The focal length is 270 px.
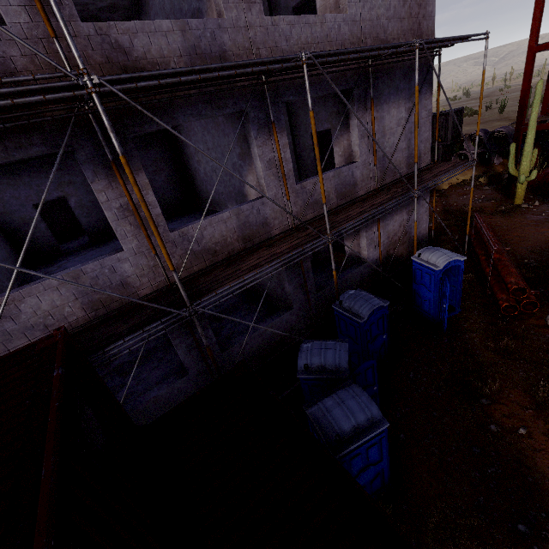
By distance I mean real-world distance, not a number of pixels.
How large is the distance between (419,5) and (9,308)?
14505 millimetres

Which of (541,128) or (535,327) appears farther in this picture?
(541,128)

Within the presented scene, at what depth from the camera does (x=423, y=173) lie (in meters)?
10.7

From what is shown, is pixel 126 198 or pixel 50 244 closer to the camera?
pixel 126 198

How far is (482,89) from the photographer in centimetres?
963

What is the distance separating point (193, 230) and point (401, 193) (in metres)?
6.81

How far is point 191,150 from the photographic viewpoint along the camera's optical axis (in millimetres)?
12055

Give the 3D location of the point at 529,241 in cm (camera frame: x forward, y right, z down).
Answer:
(1281, 1191, -154)

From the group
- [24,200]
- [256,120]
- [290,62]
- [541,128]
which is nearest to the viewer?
[290,62]

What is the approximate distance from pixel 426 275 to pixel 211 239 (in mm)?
7128

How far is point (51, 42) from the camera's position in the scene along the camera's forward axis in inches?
186

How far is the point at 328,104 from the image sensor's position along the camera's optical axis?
10.1 metres

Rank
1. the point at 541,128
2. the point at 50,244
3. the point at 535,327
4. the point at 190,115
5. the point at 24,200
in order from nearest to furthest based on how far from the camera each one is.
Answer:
the point at 190,115 → the point at 535,327 → the point at 24,200 → the point at 50,244 → the point at 541,128

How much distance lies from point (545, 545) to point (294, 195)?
352 inches

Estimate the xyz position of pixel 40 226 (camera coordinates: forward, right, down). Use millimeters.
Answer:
(11398, -9706, -2013)

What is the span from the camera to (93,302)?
6137 millimetres

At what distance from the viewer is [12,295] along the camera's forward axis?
5.32m

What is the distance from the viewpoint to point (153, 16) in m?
9.55

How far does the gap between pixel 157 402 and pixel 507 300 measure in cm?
1131

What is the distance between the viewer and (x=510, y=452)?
5918mm

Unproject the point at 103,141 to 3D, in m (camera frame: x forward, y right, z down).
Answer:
(5.27, -3.29, -2.56)

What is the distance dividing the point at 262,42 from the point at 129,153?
426 centimetres

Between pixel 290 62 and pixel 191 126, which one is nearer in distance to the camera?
pixel 290 62
